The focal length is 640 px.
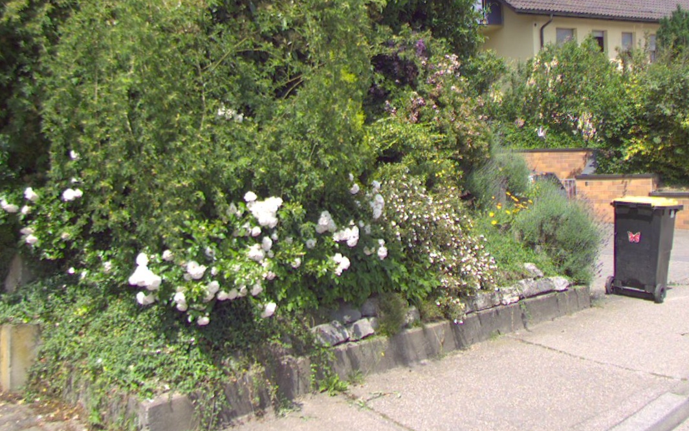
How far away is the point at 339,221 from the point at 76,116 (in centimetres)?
190

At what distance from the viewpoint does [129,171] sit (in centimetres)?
369

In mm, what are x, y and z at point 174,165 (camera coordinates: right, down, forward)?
(-926, -258, 3441)

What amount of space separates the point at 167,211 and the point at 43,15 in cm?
134

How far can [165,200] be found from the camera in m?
3.28

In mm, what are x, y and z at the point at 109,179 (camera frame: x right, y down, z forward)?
(-1317, -193, 3500)

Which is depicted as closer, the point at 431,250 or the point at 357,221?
the point at 357,221

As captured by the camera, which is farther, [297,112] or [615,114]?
[615,114]

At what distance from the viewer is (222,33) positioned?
4437 mm

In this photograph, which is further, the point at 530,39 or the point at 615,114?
the point at 530,39

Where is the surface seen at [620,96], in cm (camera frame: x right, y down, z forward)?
(756, -318, 1803)

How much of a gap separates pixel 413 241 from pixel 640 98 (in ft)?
49.1

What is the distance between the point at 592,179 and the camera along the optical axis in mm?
18351

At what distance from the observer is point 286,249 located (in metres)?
4.24

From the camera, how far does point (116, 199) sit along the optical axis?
3.53 meters

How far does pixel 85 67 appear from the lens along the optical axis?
3.96 metres

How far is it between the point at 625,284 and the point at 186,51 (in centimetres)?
555

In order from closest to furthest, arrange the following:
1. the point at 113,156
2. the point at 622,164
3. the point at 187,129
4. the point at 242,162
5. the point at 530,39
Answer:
the point at 113,156
the point at 187,129
the point at 242,162
the point at 622,164
the point at 530,39

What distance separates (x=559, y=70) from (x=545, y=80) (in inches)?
40.1

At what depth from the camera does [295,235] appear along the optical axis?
4383 millimetres

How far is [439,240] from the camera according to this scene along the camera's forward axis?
5.36m

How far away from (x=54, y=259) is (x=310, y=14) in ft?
8.19

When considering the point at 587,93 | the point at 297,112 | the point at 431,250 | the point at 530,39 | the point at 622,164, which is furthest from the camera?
the point at 530,39
